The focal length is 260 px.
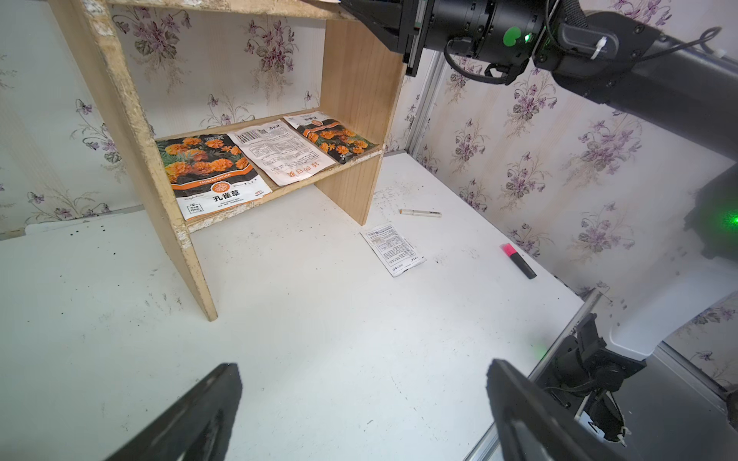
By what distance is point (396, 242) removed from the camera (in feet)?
2.189

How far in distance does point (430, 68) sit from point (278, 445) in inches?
40.06

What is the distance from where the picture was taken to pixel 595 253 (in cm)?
69.8

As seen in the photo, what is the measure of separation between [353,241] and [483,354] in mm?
357

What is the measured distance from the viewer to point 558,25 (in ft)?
0.746

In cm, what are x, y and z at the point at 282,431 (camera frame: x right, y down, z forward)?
(-11.7, 27.4, 36.9)

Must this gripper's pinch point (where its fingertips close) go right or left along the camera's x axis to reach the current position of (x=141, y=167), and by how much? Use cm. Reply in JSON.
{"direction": "left", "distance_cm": 23.9}

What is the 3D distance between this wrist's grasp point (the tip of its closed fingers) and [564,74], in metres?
0.298

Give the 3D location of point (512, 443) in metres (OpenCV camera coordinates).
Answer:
(0.048, 0.065, 0.083)

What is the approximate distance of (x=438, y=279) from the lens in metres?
0.618

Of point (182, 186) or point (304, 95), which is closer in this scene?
point (182, 186)

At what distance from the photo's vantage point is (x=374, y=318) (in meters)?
0.514

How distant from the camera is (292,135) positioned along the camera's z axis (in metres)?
0.486

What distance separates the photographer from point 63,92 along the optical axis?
422 millimetres

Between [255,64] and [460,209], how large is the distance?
0.667 metres

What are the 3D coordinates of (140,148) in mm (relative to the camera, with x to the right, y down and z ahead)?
(-201, -67, 232)

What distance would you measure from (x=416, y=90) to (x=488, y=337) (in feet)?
2.535

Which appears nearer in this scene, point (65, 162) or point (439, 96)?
point (65, 162)

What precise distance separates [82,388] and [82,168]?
0.379m

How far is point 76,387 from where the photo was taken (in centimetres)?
35.4

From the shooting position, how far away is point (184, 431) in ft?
0.215

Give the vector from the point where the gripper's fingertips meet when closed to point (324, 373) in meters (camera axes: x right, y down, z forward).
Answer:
(-0.067, 0.178, 0.335)

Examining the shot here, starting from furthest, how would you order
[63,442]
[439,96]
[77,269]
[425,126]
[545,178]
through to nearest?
[425,126]
[439,96]
[545,178]
[77,269]
[63,442]

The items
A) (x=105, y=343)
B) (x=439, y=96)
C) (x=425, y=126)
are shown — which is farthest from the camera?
(x=425, y=126)

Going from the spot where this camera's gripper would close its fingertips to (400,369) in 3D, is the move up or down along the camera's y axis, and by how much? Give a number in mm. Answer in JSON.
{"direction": "down", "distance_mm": 186}

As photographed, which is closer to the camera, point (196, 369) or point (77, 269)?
point (196, 369)

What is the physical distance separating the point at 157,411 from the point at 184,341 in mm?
91
